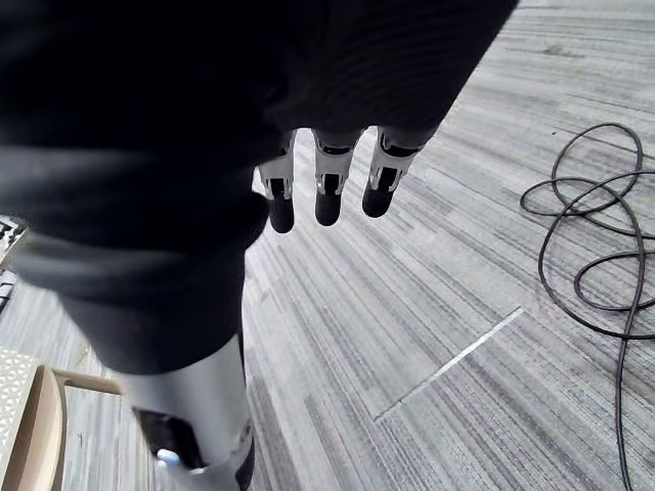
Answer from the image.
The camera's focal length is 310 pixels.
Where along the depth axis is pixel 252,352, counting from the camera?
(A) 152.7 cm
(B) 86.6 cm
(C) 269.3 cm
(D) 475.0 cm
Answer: (B) 86.6 cm
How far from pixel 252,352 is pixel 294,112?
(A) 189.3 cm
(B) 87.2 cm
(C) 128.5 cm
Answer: (B) 87.2 cm
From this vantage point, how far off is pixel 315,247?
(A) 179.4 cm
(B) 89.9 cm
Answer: (B) 89.9 cm
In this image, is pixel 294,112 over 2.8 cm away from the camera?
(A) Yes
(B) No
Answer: (A) Yes
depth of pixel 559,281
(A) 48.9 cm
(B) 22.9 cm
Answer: (A) 48.9 cm
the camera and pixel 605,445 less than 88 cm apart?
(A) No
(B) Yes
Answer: (B) Yes
